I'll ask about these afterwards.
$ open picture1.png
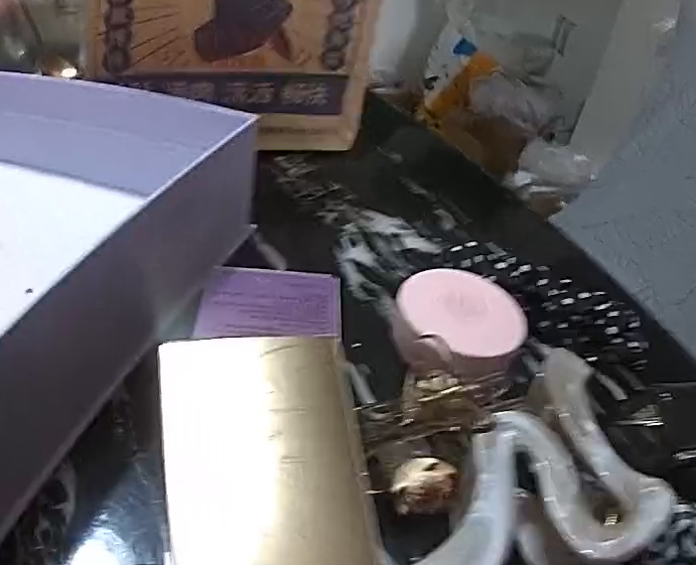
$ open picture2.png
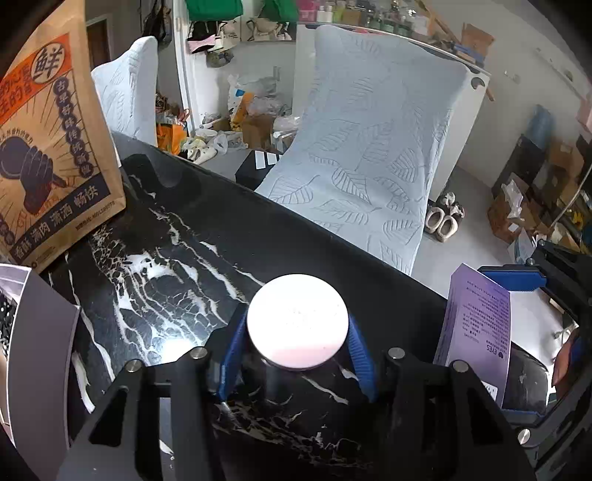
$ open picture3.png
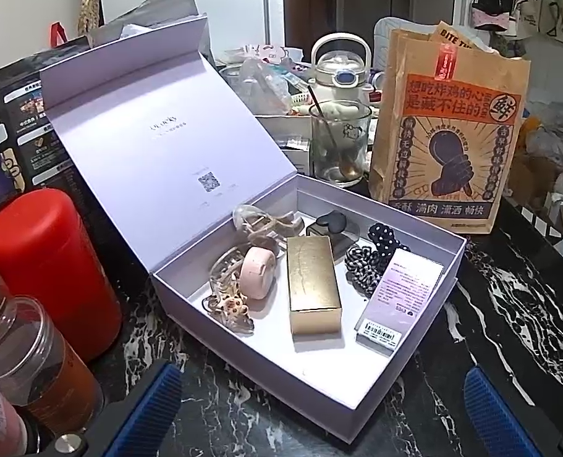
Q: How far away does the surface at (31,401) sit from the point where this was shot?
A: 21.6 cm.
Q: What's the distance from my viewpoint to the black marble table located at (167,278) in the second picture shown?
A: 13.8 cm.
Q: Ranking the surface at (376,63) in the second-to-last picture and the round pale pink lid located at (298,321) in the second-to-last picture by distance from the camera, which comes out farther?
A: The surface at (376,63) in the second-to-last picture.
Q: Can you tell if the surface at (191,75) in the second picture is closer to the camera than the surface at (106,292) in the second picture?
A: No.
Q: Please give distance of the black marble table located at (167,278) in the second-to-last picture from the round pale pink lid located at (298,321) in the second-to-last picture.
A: 9.7 cm.
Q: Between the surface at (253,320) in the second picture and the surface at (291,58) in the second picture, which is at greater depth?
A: The surface at (291,58) in the second picture.
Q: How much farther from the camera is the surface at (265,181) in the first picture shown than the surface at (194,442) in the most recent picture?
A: 5.8 cm.
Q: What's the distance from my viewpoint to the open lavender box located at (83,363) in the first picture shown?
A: 17.2 cm.
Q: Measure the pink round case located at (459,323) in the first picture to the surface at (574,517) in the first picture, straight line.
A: 9.1 cm.
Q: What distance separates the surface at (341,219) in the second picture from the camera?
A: 54.9 cm.
